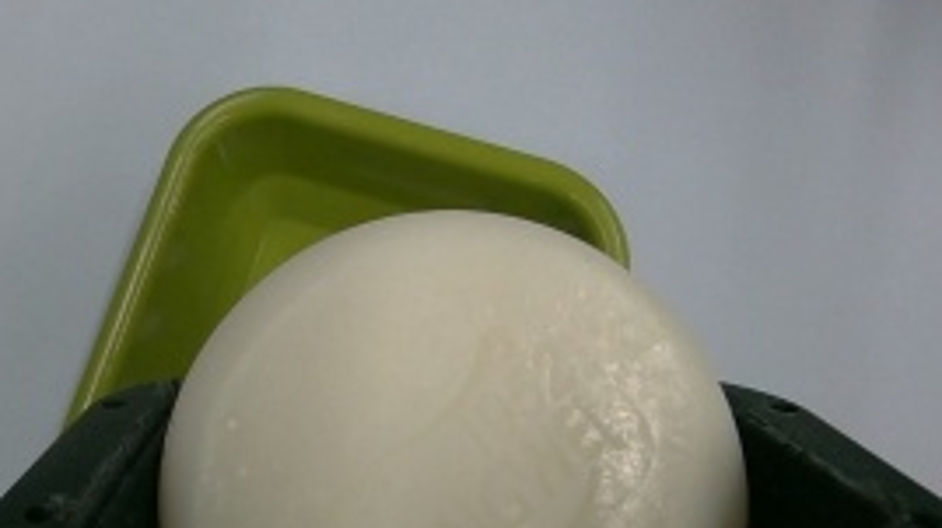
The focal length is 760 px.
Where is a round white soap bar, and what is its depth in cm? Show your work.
Position in the image: (456, 501)
Edge pixels: (162, 505), (744, 505)
Size in pixels = 744 - 162 = 582 px
Real size: about 6.1 cm
Distance from the camera = focal length * real size / size in pixels = 760 * 6.1 / 582 = 8.0 cm
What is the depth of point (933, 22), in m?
0.200
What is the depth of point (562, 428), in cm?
7.5
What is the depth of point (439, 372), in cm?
7.6
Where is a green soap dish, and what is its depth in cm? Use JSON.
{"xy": [292, 162], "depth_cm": 16.5}
